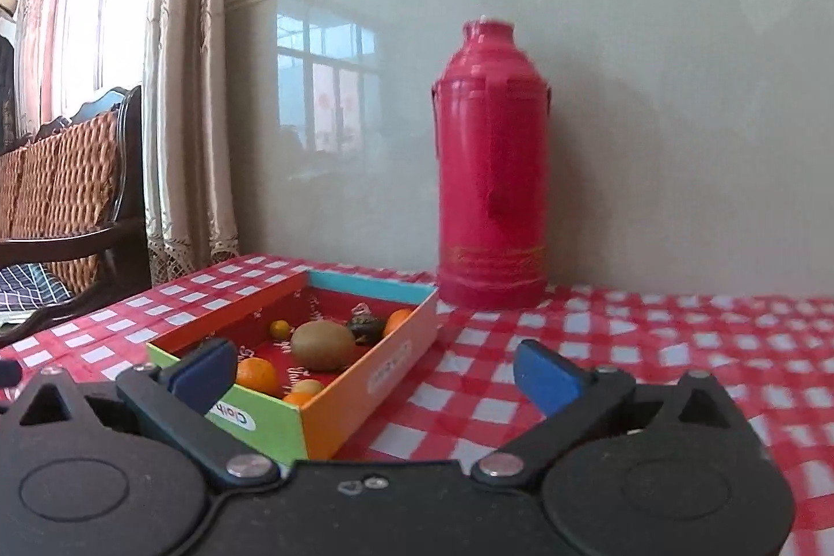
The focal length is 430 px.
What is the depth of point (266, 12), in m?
0.77
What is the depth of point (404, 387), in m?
0.36
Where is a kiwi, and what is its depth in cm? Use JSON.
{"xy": [322, 345], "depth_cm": 37.3}
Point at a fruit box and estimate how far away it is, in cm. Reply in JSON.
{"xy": [277, 429], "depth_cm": 24.7}
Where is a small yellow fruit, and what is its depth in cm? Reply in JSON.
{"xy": [280, 327], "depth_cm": 44.2}
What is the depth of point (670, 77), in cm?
47.0
